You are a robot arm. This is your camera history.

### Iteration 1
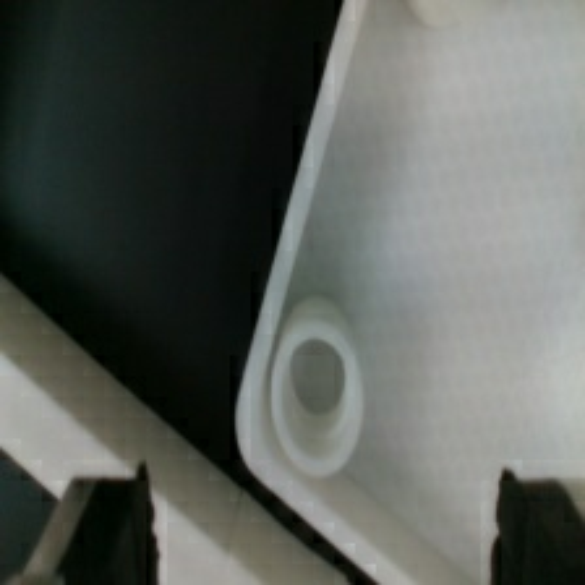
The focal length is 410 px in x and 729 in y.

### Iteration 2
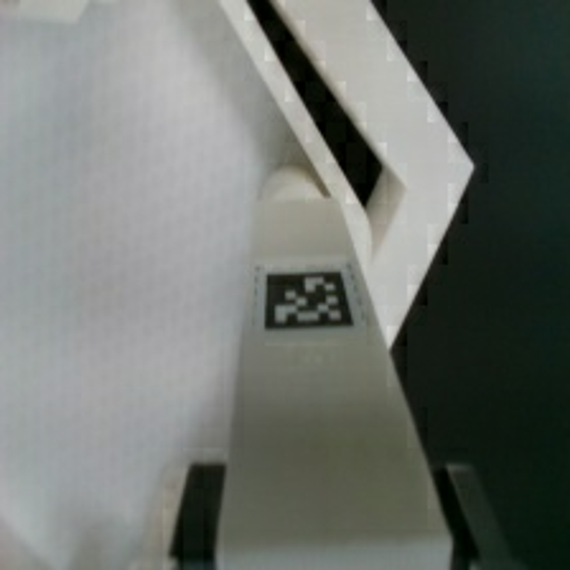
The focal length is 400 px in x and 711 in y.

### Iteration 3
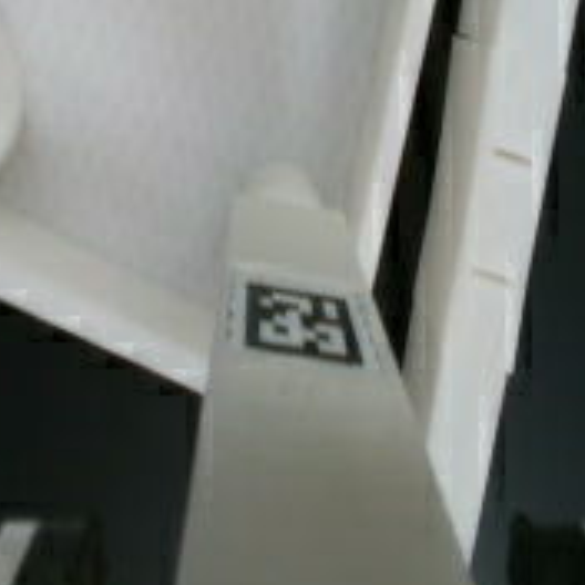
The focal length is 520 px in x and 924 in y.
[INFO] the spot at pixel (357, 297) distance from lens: 11 centimetres.
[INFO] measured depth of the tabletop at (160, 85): 17 centimetres.
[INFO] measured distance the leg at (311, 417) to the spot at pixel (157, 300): 11 centimetres.
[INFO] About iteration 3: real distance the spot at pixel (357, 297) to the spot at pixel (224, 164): 8 centimetres.
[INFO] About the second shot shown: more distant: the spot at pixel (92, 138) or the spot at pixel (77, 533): The spot at pixel (77, 533).
